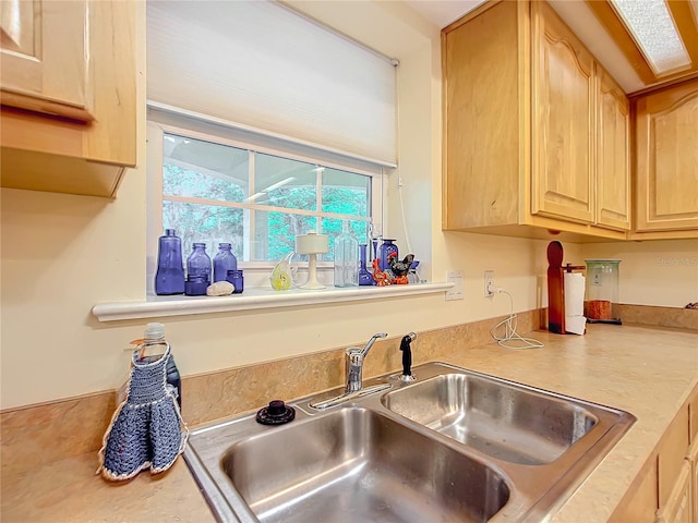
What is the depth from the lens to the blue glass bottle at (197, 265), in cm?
94.4
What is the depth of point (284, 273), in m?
1.079
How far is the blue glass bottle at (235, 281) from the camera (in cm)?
97.4
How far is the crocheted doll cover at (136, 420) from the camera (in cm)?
61.3
